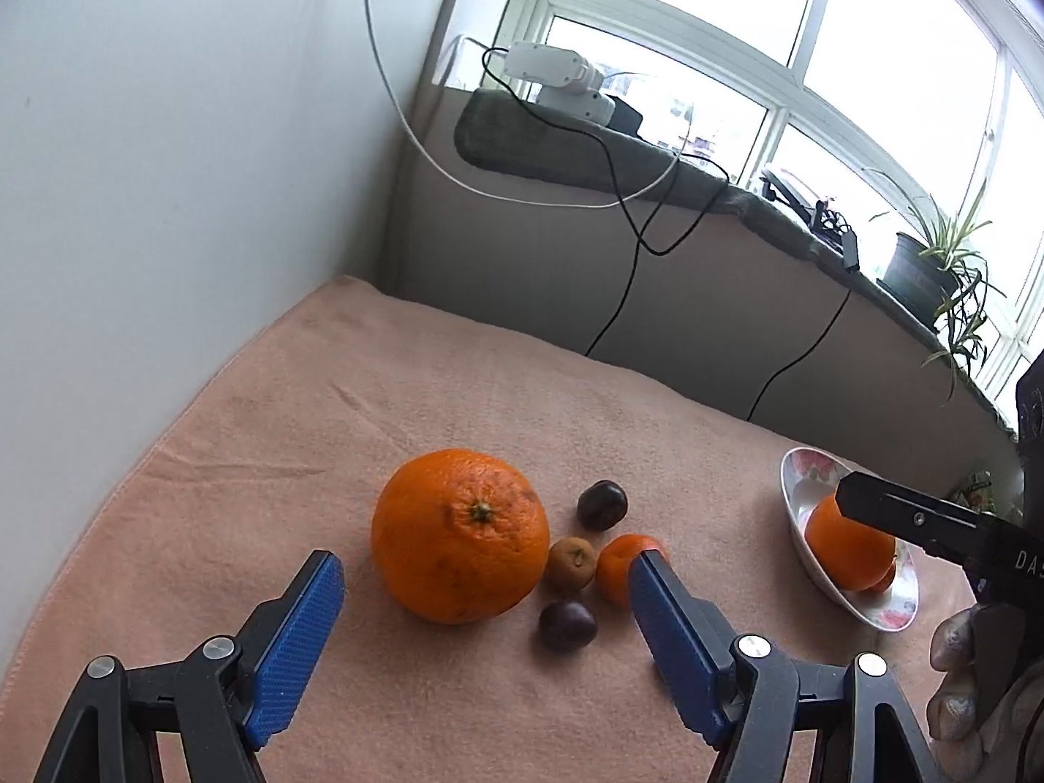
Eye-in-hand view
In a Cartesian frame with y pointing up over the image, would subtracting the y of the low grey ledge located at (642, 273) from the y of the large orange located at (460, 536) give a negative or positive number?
negative
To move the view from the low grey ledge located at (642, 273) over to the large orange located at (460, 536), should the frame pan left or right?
left
